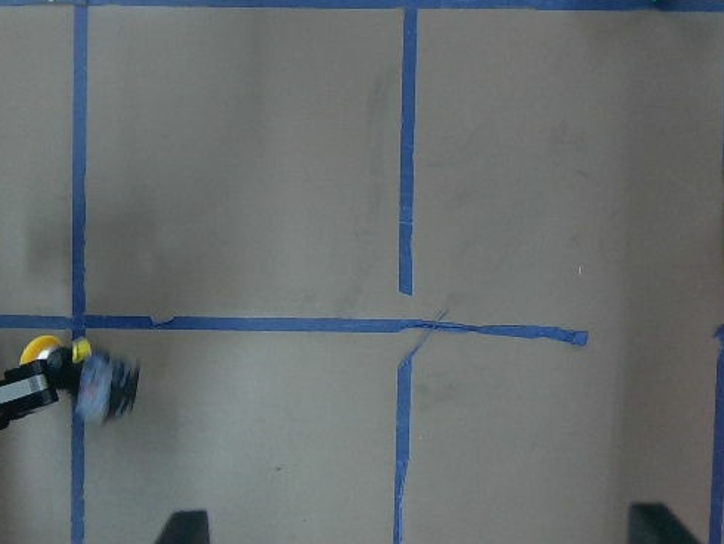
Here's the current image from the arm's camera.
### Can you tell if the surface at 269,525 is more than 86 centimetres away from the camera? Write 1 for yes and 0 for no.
0

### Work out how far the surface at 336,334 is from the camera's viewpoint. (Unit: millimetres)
About 509 millimetres from the camera.

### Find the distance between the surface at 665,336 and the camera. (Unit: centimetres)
Maybe 50.6 centimetres.

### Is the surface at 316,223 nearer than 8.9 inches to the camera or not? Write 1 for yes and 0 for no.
0

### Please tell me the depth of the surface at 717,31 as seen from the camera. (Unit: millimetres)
The surface at 717,31 sits about 498 millimetres away.

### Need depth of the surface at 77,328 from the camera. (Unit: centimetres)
The surface at 77,328 sits about 51.0 centimetres away.

